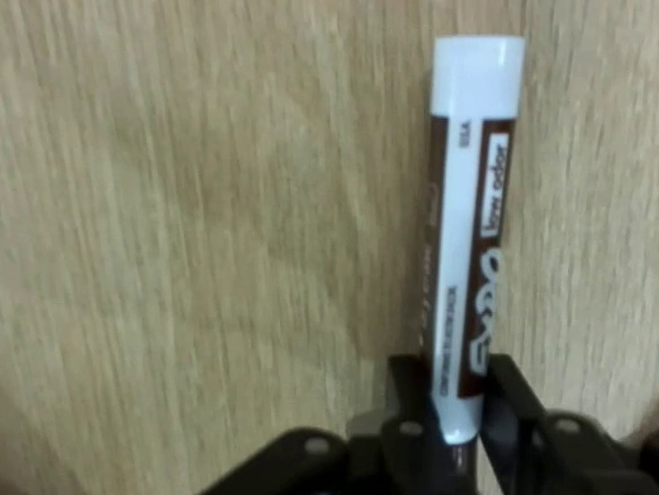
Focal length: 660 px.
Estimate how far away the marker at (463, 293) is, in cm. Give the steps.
True span: about 8.9 cm
Opposite edges: (455, 446), (479, 36)
Span in the image = sqrt((479 - 455)^2 + (446 - 36)^2) = 411 px
Distance = focal length * true span / span in the image = 660 * 8.9 / 411 = 14.3 cm
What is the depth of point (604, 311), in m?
0.169
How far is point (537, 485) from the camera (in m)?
0.129
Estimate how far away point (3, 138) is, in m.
0.162
